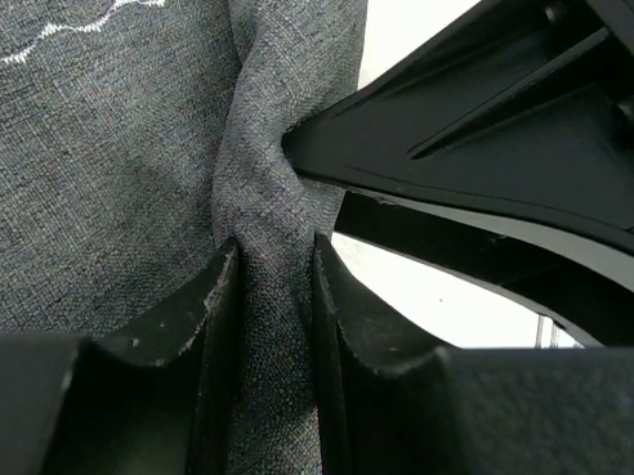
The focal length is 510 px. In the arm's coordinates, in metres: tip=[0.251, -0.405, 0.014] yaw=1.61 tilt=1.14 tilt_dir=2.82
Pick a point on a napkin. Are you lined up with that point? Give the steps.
Napkin: pixel (52, 169)
Spot straight below the gripper: (270, 246)
Error right in the picture ≈ -0.060 m
Error up in the picture ≈ 0.019 m
Picture right, in the arm's axes = (cos(yaw), sin(yaw)) = (cos(1.61), sin(1.61)) = (-0.039, 0.999)
Picture up, in the arm's axes = (-sin(yaw), cos(yaw)) = (-0.999, -0.039)
Move = error right · picture right + error up · picture up = -0.060 · (-0.039, 0.999) + 0.019 · (-0.999, -0.039) = (-0.017, -0.061) m
Target = tip + move = (0.251, -0.405) + (-0.017, -0.061) = (0.234, -0.466) m
Distance to move = √((-0.017)² + (-0.061)²) = 0.063 m
Lined up (within 0.02 m)? 0.063 ≥ 0.02, so no
